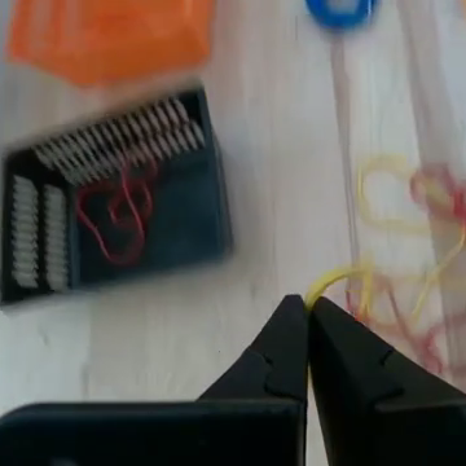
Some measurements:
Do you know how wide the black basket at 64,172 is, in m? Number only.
0.110
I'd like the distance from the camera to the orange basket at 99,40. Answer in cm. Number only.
28.6
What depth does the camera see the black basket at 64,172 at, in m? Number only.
0.310
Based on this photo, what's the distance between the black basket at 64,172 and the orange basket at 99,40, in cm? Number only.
9.7
